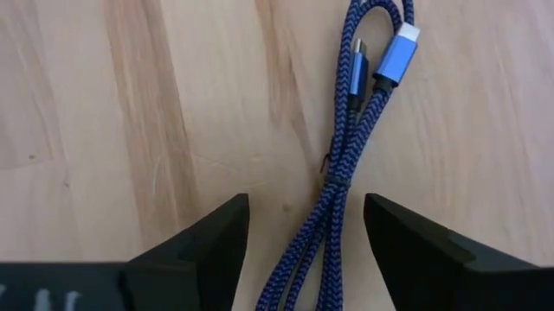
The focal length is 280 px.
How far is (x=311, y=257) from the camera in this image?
3.93 inches

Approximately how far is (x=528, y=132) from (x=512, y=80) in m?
0.02

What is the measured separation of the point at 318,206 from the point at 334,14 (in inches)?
3.01

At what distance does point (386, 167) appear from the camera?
113mm

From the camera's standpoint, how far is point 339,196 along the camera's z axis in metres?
0.10

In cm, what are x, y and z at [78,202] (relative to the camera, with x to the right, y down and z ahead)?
(-7.4, 1.7, 10.2)

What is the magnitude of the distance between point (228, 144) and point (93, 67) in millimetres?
58

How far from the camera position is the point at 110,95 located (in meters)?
0.10

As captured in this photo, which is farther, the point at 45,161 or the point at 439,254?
the point at 45,161

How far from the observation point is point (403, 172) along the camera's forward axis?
11.4 centimetres

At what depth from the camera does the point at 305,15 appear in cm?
11.0

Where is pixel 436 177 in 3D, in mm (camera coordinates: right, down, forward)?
(66, 9, 115)

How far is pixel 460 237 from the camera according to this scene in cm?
6.8

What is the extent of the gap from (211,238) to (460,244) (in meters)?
0.06

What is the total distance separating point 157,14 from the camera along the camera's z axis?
0.11m

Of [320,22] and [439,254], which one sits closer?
[439,254]
